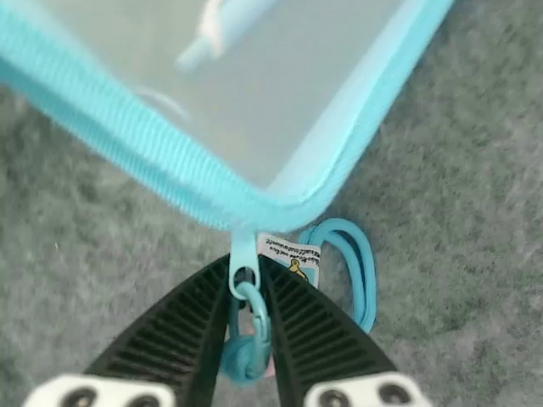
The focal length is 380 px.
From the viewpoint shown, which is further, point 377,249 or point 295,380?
point 377,249

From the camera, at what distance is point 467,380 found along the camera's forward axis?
0.700 feet

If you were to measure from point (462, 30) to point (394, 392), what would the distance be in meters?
0.165

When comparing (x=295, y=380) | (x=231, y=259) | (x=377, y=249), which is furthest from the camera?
(x=377, y=249)

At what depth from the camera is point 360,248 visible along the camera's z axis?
19.1 centimetres

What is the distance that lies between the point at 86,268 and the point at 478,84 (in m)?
0.206

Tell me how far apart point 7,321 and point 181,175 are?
0.500ft

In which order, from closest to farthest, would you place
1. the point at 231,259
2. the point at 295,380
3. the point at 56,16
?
1. the point at 295,380
2. the point at 231,259
3. the point at 56,16

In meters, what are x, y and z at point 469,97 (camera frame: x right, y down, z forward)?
(0.090, -0.050, 0.182)

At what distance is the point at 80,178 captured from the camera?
17.5 cm

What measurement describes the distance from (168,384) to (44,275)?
139mm

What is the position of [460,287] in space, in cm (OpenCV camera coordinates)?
(9.4, 4.4, 20.1)

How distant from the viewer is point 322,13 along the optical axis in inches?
6.66

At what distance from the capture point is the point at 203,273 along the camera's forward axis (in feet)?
0.381

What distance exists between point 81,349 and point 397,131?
19.0cm

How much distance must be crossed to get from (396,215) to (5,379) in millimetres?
216

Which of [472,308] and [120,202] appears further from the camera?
[472,308]

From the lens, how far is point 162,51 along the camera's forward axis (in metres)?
0.163

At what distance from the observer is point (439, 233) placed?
0.641 ft

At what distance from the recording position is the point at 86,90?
0.092m

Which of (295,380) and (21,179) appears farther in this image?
(21,179)

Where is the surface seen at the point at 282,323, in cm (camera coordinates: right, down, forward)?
(0.1, 3.1, 10.0)

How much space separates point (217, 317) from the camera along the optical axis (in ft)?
0.343
